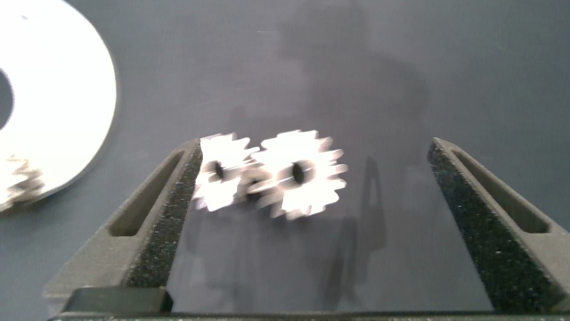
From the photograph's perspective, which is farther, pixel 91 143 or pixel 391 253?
pixel 391 253

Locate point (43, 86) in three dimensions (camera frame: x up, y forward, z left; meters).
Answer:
(0.046, 0.175, 0.150)

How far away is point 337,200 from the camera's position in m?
0.20

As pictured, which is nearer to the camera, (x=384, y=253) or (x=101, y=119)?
(x=101, y=119)

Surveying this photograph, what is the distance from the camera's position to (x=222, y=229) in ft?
0.62

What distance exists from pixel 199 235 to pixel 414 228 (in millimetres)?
147

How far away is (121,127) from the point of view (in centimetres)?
18.5

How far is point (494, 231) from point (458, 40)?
172 mm

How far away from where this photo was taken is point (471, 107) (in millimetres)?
204

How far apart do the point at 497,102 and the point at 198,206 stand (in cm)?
22.1

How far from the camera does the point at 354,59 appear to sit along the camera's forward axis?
0.20m

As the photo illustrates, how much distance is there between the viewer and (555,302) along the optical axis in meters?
0.07

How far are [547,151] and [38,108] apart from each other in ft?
1.12

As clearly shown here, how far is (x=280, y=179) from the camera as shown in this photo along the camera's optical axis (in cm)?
16.3

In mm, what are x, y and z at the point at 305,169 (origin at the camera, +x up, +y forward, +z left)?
(-5, 168, -10)

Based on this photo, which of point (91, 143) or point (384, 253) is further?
point (384, 253)

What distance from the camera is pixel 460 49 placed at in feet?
0.67

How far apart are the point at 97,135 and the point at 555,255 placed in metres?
0.22

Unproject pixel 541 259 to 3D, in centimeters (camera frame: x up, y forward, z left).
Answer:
(-2.4, 6.9, -6.0)

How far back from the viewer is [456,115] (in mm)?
203

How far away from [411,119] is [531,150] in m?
0.09
